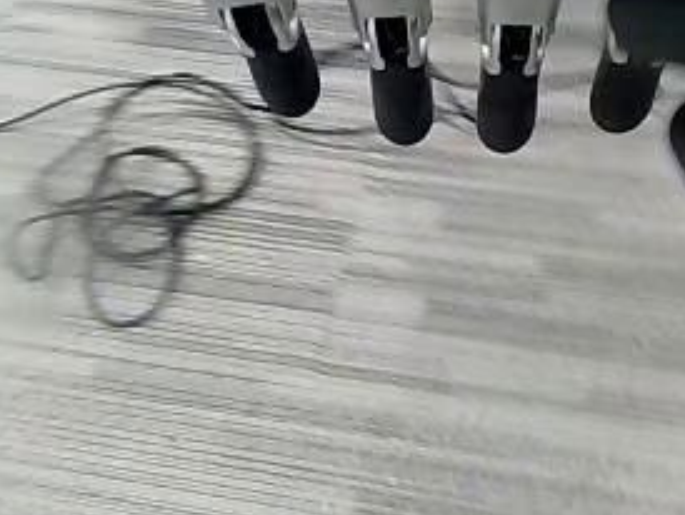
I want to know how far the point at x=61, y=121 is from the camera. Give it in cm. Roughly 87.4 cm.
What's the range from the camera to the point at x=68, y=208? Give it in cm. Roughly 81.8 cm from the viewpoint.
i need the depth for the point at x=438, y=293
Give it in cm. Close to 68.3 cm.
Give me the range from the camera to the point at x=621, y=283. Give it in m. 0.651 m or so.
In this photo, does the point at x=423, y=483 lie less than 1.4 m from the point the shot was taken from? Yes.
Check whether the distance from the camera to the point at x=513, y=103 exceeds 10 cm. Yes.
